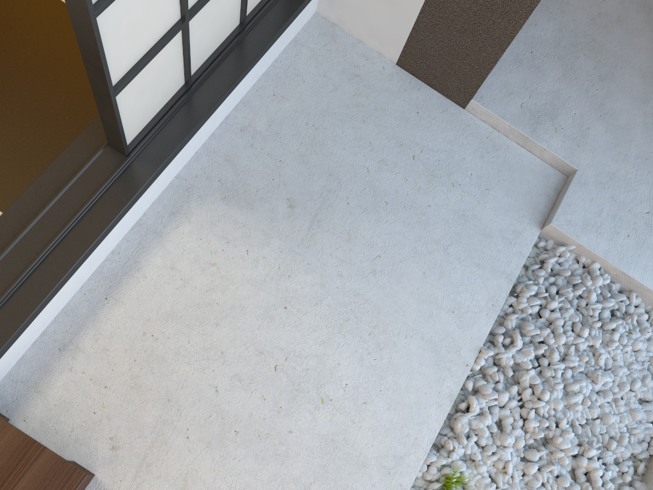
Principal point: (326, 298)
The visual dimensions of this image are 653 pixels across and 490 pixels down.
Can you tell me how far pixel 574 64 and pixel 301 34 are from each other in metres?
1.09

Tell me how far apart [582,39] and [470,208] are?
94 centimetres

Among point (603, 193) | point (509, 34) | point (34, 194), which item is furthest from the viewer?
point (603, 193)

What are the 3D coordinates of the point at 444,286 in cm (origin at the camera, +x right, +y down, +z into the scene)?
(40, -4, 190)

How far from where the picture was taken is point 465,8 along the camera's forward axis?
179 centimetres

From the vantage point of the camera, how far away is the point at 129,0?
1.25 metres

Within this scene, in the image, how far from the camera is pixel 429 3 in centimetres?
185

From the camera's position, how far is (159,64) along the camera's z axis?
1.54m

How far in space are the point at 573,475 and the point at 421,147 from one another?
1234 millimetres

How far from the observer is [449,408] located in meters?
1.77

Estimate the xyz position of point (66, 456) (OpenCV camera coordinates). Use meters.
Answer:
(-0.70, 0.43, 1.52)

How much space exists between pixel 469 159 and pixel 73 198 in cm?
135

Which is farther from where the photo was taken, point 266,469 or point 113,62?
point 266,469

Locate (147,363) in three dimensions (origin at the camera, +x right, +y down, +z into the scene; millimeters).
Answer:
(-519, 189, 1633)

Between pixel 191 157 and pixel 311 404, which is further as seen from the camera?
pixel 191 157

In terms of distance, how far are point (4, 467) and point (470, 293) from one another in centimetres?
145

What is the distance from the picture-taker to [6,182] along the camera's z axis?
61.9 inches

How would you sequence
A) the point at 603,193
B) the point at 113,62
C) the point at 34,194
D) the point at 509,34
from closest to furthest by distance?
the point at 113,62
the point at 34,194
the point at 509,34
the point at 603,193

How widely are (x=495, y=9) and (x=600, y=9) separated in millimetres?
927

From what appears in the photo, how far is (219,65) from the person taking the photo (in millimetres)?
1815

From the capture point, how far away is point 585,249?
2.00 metres

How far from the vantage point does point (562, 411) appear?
73.7 inches

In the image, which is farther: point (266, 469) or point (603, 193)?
point (603, 193)
